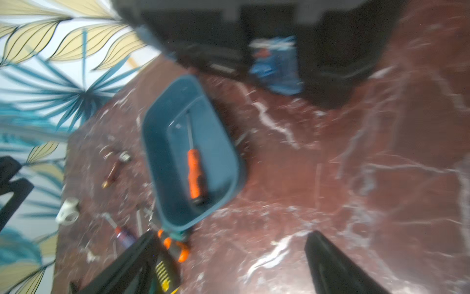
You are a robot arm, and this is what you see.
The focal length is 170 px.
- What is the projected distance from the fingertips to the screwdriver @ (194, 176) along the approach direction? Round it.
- The screwdriver @ (194, 176) is 0.20 m ahead.
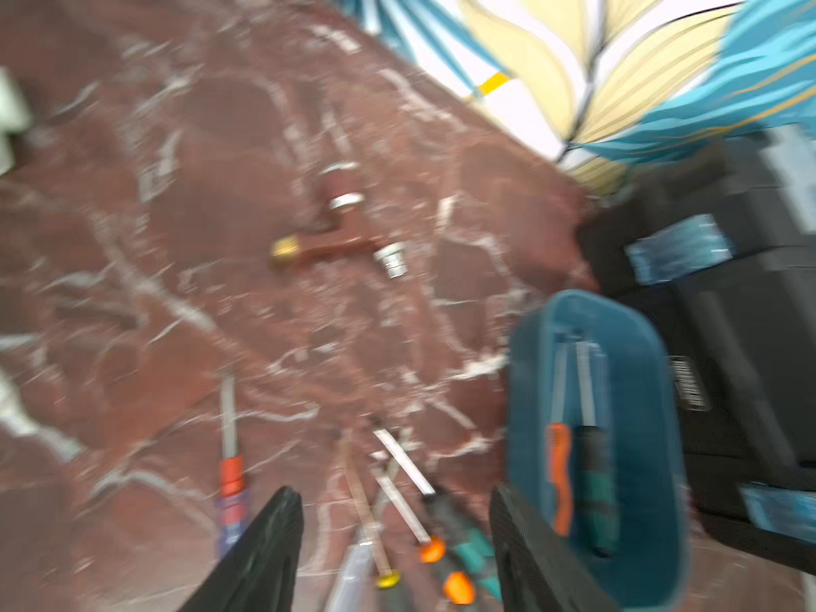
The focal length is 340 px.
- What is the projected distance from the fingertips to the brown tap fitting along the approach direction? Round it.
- The brown tap fitting is 0.24 m ahead.
